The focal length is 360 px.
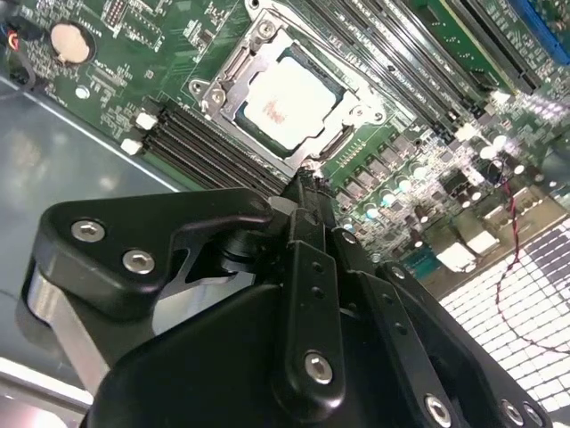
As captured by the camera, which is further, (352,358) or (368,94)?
(368,94)

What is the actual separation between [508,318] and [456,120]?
11.8cm

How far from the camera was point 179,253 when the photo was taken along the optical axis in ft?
0.30

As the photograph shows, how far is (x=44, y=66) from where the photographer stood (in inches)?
7.96

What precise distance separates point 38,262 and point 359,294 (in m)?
0.07

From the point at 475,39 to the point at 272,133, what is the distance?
11.3 cm

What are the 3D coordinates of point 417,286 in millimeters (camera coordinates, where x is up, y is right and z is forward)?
(-24, 43, 114)

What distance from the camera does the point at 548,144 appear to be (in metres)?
0.22

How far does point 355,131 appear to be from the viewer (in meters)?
0.21

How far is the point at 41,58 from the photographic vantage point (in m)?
0.20

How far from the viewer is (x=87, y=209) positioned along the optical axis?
7.5cm

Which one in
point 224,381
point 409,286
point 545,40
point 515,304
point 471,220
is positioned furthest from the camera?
point 471,220

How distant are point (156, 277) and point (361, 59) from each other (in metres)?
0.17

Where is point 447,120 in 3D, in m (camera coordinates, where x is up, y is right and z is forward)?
(0.054, 0.097, 0.207)

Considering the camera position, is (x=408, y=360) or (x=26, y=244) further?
(x=26, y=244)

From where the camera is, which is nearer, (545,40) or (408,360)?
(408,360)

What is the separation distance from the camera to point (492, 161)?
0.741 feet

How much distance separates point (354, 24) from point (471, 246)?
15.6 centimetres

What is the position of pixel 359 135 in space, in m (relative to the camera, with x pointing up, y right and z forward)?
(0.048, 0.047, 0.220)

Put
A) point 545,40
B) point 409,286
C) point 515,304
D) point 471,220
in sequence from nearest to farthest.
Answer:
point 409,286 → point 545,40 → point 515,304 → point 471,220

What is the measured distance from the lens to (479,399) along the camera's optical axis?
0.08 metres

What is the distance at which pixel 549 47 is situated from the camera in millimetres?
186

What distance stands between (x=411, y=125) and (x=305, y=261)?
0.16 metres
